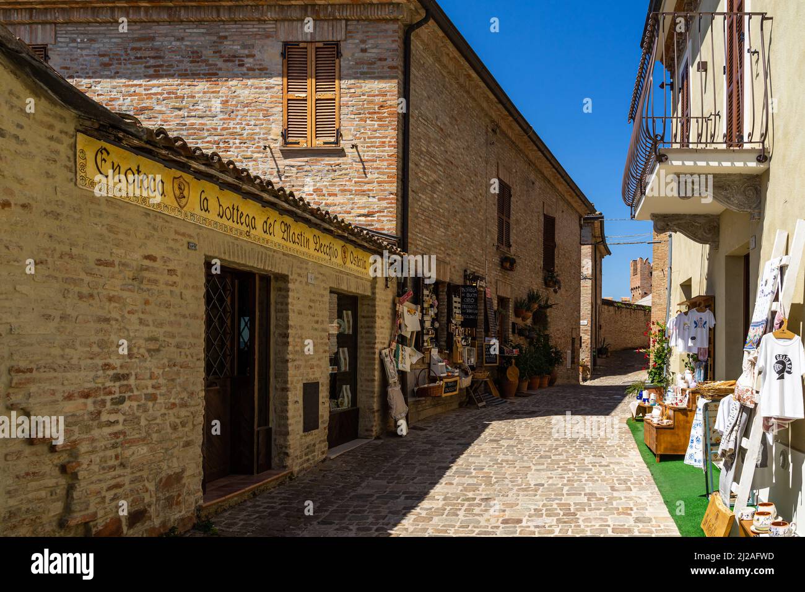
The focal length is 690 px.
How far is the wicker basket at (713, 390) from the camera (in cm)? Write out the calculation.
Endpoints: (696, 389), (735, 387)
Actual span ≈ 38.0 cm
Apparent span = sqrt((735 - 696)^2 + (389 - 387)^2) = 39 px
Depth = focal length * actual span / apparent span = 690 * 38.0 / 39 = 672.3 cm
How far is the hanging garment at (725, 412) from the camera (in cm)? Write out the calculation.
Endpoints: (730, 394), (719, 434)
Actual span ≈ 36.1 cm
Apparent span = sqrt((730 - 719)^2 + (434 - 394)^2) = 41 px
Depth = focal length * actual span / apparent span = 690 * 36.1 / 41 = 607.5 cm
